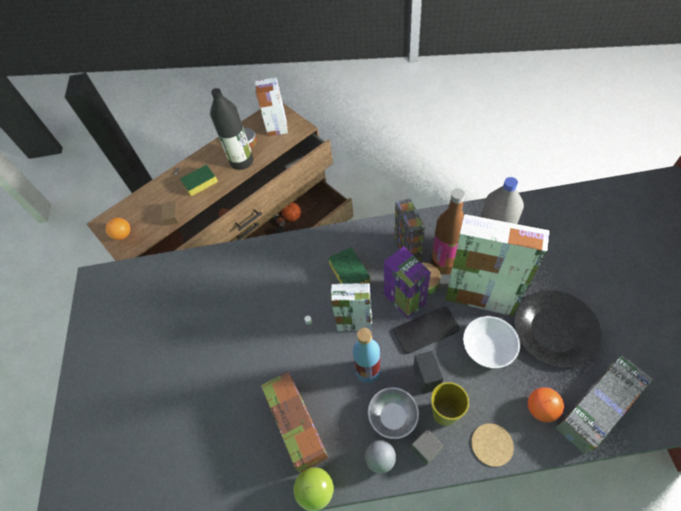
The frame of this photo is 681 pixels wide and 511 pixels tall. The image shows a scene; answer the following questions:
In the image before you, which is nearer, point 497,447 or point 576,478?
point 497,447

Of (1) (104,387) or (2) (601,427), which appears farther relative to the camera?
(1) (104,387)

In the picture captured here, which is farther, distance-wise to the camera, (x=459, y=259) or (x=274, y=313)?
(x=274, y=313)

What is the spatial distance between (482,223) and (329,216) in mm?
971

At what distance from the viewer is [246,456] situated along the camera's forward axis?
1112 millimetres

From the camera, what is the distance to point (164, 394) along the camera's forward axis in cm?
120.6

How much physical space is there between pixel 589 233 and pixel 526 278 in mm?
407

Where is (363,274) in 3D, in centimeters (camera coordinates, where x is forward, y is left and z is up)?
(129.5, -6.0, -5.1)

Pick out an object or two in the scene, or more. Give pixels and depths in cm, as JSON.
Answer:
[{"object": "box", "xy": [427, 371], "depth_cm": 109.9}, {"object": "phone", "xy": [426, 330], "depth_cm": 123.1}, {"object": "ball", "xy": [380, 456], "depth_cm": 102.7}]

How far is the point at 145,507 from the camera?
42.28 inches

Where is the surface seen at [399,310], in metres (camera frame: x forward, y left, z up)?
(1.273, -0.156, -0.144)

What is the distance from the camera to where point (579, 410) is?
1.041 m

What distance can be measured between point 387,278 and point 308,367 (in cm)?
29.9

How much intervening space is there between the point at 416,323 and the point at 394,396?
200 mm

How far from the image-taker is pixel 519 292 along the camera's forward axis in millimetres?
1135

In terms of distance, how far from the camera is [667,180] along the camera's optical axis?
1.424 meters

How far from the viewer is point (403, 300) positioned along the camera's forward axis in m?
1.199

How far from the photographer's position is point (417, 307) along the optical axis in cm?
124.4
